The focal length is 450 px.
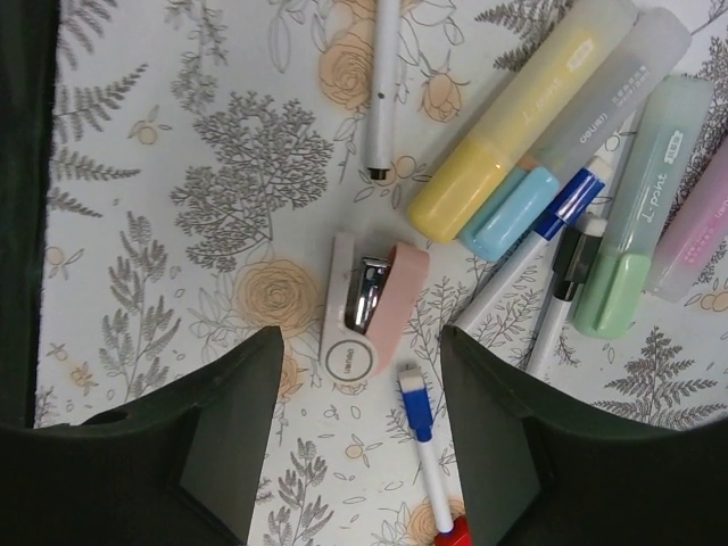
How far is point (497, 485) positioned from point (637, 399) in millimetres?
201

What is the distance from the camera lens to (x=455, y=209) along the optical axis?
0.19 metres

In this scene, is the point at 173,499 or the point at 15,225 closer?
the point at 173,499

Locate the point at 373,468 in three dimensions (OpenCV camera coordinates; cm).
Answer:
(0.5, 10.7, 25.1)

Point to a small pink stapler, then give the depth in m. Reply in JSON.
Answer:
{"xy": [370, 307], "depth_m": 0.195}

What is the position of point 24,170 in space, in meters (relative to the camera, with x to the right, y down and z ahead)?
(-0.147, -0.047, 0.191)

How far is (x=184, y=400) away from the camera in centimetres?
8.3

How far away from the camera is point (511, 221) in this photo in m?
0.19

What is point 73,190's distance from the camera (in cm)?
19.6

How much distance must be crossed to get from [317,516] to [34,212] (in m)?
0.22

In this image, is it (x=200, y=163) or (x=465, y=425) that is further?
(x=200, y=163)

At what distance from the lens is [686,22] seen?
7.18 inches

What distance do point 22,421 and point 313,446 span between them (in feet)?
0.50

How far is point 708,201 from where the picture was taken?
0.641 feet

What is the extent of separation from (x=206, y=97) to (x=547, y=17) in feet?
0.47

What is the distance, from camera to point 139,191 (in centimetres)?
19.7

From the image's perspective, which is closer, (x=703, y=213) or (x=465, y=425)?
(x=465, y=425)

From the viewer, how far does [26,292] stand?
0.21 m
